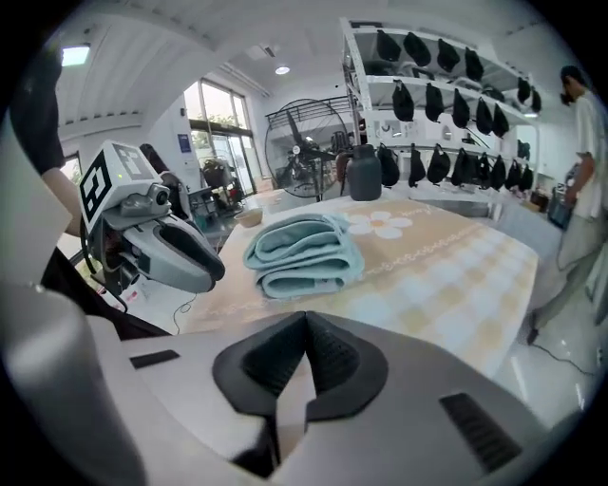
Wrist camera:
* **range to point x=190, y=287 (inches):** 4.6
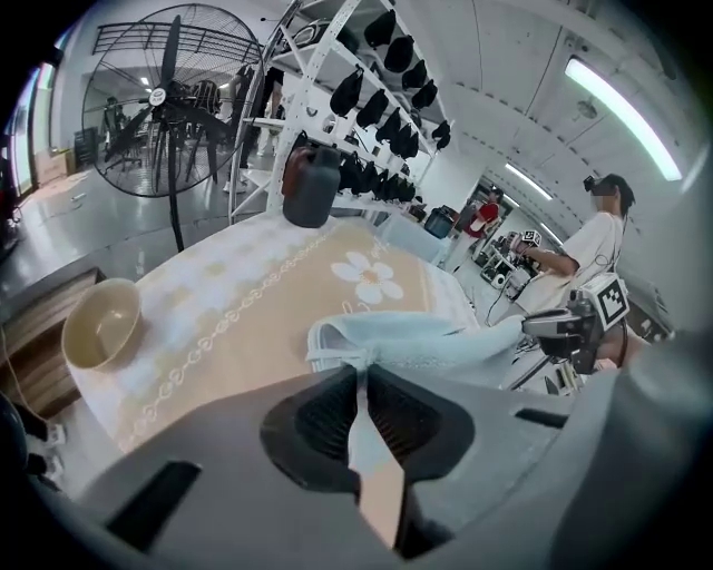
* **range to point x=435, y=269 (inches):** 23.3
